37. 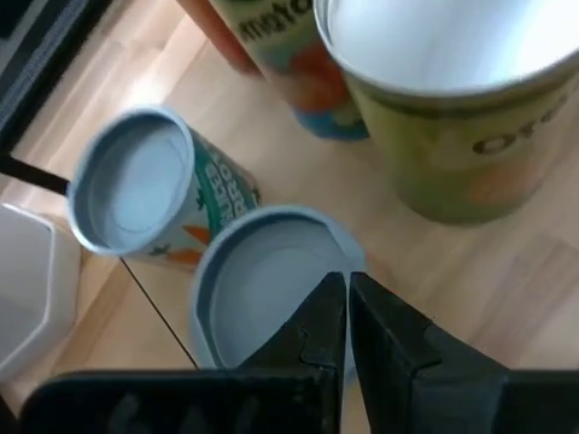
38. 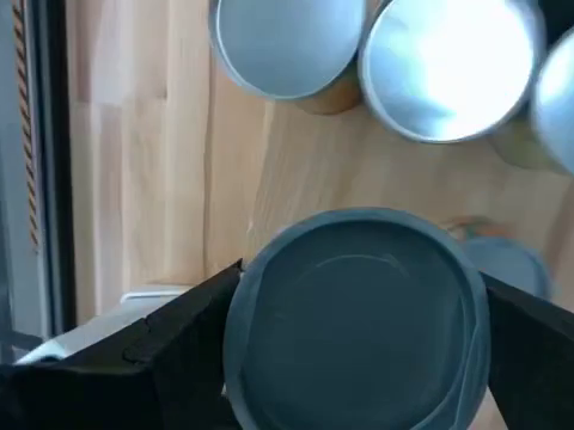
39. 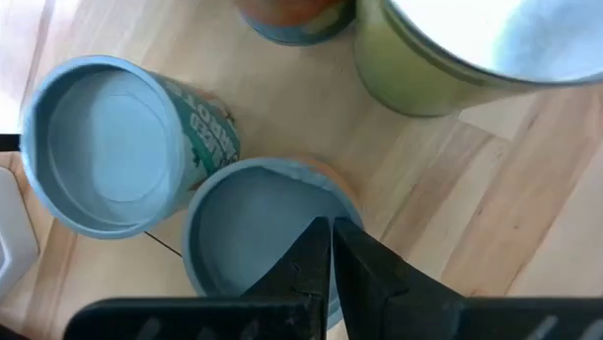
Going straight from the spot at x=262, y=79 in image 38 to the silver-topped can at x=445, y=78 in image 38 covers 7.9 cm.
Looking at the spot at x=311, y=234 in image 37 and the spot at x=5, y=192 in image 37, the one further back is the spot at x=5, y=192 in image 37.
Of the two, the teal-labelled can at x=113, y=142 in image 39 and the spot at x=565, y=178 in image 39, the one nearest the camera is the teal-labelled can at x=113, y=142 in image 39.
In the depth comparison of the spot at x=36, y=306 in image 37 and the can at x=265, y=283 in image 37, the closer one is the can at x=265, y=283 in image 37.
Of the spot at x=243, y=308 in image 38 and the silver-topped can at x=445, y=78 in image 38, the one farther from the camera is the silver-topped can at x=445, y=78 in image 38.
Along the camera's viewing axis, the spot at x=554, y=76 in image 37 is 8.5 cm out.
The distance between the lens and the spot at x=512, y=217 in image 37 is 20.4 cm.
